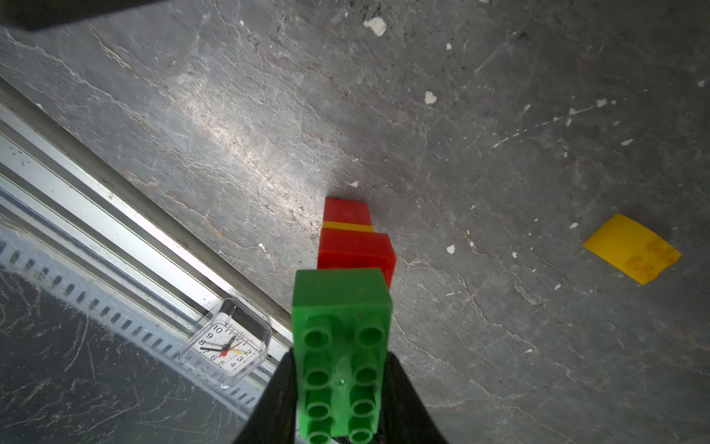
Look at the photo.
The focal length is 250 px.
Before grasping the green brick located at (342, 303), what lateral and vertical alignment move is needed (m)? Answer in a sentence.
Answer:
Centering the claw on the green brick located at (342, 303) means moving it 0.000 m to the left and 0.033 m up.
camera to the green brick located at (342, 303) distance pls
In m, please. Answer in a sentence.
Answer:
The camera sees the green brick located at (342, 303) at a depth of 0.077 m.
